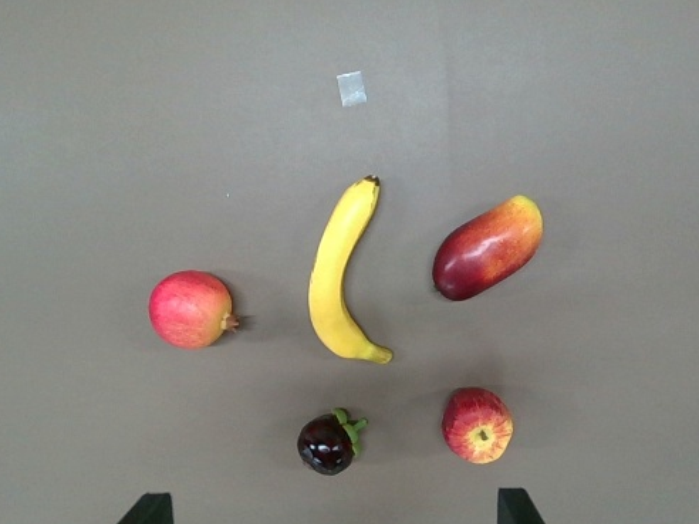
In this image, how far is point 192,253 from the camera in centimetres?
58.2

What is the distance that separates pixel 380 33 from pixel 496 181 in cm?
18.0

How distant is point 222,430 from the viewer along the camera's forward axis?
1.995 feet

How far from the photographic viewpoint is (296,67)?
1.792ft

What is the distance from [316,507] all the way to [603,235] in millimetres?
429

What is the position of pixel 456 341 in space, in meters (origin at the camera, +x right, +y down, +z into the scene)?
(0.113, 0.084, 0.570)

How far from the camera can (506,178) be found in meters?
0.542

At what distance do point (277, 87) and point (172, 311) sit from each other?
0.239 metres

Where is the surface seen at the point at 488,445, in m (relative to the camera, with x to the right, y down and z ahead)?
(0.134, 0.177, 0.517)

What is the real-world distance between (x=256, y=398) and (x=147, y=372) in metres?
0.123

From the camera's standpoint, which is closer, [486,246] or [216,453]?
[486,246]

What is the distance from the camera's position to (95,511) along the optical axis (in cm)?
63.7

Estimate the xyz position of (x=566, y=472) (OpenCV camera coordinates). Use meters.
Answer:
(0.238, 0.231, 0.579)

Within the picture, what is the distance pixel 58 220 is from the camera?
1.934 feet

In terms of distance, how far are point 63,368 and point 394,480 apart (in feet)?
1.271

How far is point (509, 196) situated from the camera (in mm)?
544

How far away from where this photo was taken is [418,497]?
0.599m

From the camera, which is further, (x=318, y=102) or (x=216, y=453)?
(x=216, y=453)

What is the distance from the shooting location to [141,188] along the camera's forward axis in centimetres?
57.6

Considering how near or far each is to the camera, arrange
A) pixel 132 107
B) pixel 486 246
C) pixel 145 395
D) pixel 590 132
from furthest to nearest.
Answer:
1. pixel 145 395
2. pixel 132 107
3. pixel 590 132
4. pixel 486 246

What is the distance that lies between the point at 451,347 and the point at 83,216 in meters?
0.407

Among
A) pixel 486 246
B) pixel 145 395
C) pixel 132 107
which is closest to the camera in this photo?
pixel 486 246

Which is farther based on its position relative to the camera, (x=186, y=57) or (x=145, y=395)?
(x=145, y=395)
